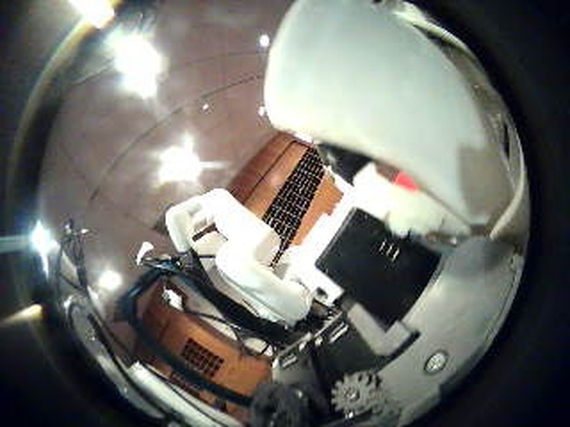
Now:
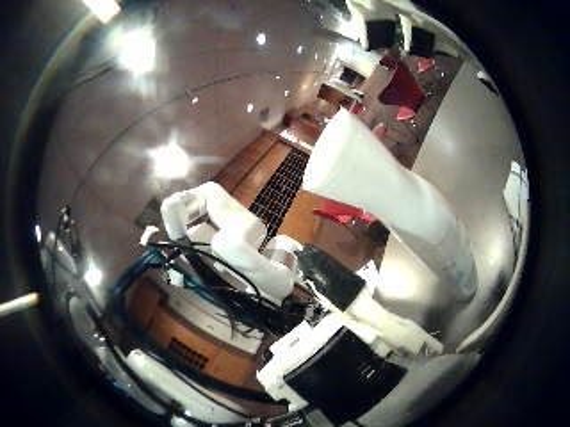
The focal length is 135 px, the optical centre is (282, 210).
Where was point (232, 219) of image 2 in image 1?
[239, 231]
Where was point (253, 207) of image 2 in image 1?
[271, 209]
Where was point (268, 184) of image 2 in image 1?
[285, 185]
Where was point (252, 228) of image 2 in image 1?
[262, 241]
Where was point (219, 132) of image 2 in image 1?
[233, 137]
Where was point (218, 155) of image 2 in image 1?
[232, 159]
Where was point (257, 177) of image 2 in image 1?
[274, 178]
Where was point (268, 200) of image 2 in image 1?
[285, 201]
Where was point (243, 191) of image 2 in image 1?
[260, 193]
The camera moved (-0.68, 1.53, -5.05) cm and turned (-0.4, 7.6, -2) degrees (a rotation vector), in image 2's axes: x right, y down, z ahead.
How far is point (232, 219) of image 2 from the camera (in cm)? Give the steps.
In image 1: (239, 231)
Lens distortion: small
Corrected for the turn = (239, 231) rotated by (0.4, -7.6, 2) degrees = (218, 229)
Disparity in x = 218 − 232 = -14 px
Pixels from centre = 218 − 282 = -64 px
Depth = (focal length × move right − pixels from centre × move ahead) / disparity = (135 × (-0.68) − (-64) × (-5.05)) / (-14) = (-91.8 − 323.2) / (-14) = -415 / (-14) = 29.6 cm
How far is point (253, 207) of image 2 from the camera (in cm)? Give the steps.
In image 1: (271, 209)
Lens distortion: small
Corrected for the turn = (271, 209) rotated by (0.4, -7.6, 2) degrees = (253, 207)
Disparity in x = 253 − 253 = 0 px, too small to triangulate
Depth ≈ 356.1 cm
